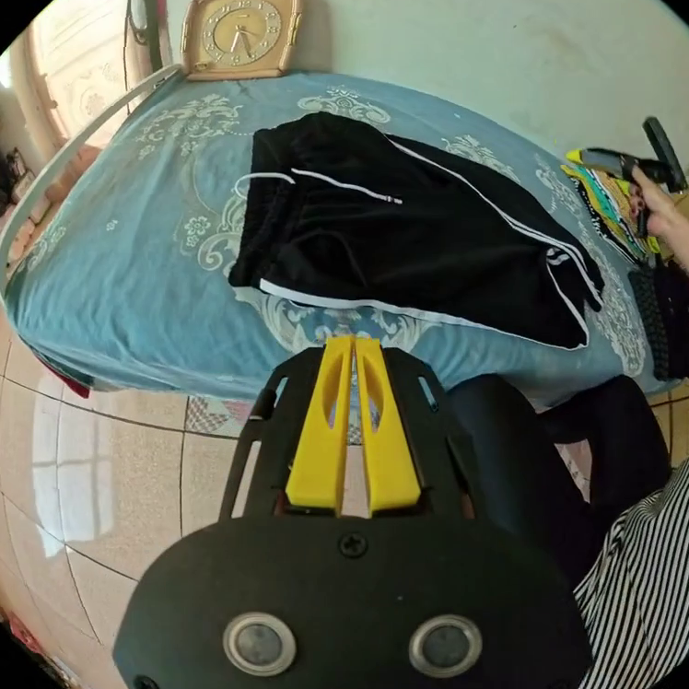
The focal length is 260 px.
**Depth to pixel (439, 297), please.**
18.8 inches.

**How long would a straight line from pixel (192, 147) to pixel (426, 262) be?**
29.2 inches.

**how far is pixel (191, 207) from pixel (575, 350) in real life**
39.0 inches.

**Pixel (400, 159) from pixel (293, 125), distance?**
12.7 inches.

